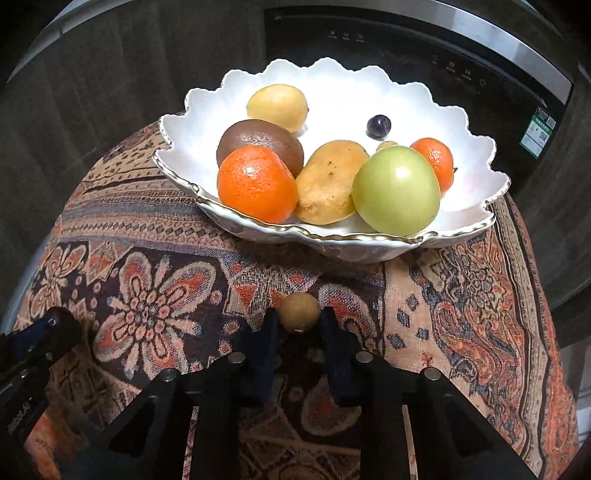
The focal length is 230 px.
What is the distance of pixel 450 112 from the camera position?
16.7 cm

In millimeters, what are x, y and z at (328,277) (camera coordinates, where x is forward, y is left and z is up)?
(140, -19, -15)

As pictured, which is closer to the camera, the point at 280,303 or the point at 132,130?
the point at 280,303

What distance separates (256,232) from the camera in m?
0.092

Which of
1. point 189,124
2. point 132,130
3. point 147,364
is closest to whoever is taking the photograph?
point 147,364

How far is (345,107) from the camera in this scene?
0.750 feet

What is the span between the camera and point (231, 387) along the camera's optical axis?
0.064 metres

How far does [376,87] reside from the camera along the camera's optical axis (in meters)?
0.212

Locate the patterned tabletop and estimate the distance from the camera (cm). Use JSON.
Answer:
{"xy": [155, 259], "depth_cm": 14.6}

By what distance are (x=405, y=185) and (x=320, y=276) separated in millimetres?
75

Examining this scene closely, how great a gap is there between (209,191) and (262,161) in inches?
1.83

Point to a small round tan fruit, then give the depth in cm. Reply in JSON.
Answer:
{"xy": [298, 313], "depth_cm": 11.2}

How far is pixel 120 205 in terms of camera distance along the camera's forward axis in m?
0.177

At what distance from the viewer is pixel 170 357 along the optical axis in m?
0.111

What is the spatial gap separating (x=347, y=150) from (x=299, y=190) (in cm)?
4.7

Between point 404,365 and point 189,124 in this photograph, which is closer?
point 404,365

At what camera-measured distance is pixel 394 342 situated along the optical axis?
0.387 feet

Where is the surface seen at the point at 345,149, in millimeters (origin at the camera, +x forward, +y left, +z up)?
(142, -32, 71)

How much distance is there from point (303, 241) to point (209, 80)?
1.630 ft

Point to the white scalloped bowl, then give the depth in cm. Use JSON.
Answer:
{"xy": [477, 185], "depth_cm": 12.5}
